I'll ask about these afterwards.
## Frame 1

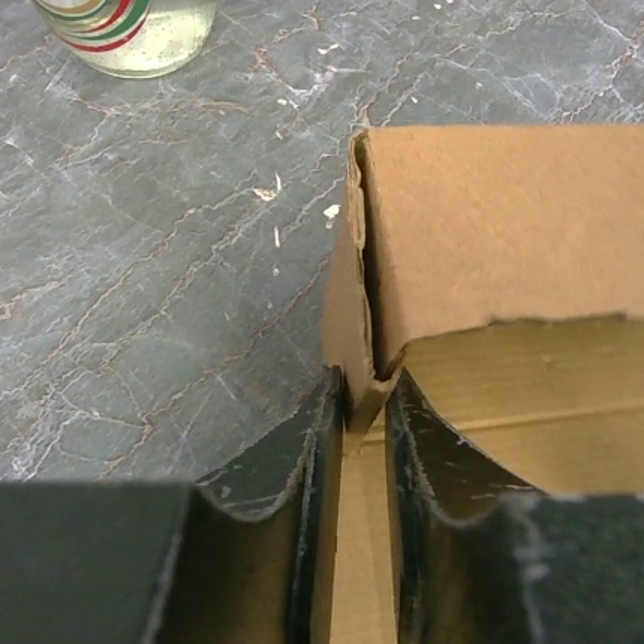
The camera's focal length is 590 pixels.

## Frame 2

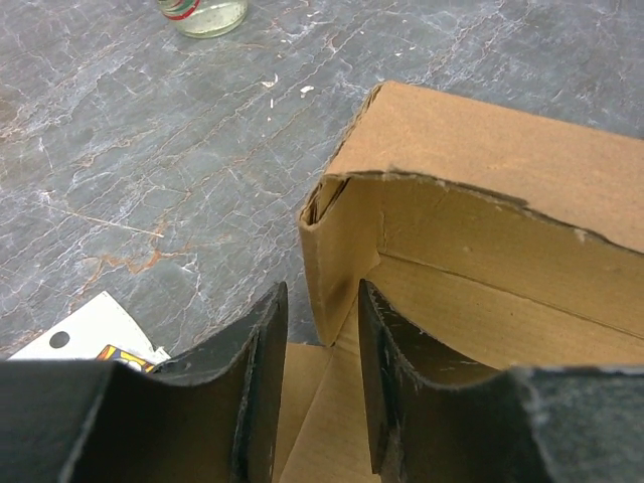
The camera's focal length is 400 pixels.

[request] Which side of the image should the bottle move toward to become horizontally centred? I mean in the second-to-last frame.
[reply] right
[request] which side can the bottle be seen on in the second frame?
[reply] left
